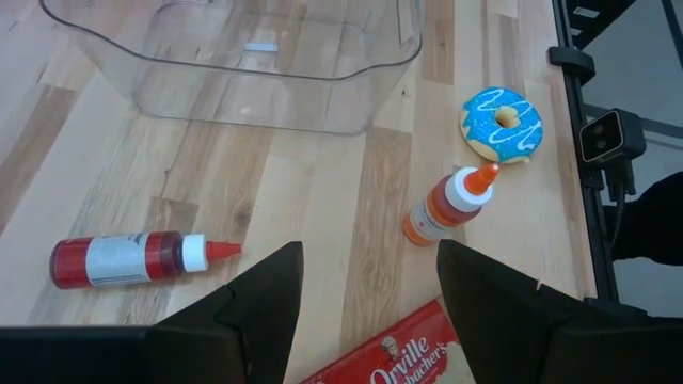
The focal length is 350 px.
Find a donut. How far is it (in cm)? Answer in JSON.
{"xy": [502, 124], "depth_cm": 35.7}
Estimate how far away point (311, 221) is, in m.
0.300
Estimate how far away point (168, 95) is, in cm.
27.7
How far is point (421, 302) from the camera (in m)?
0.289
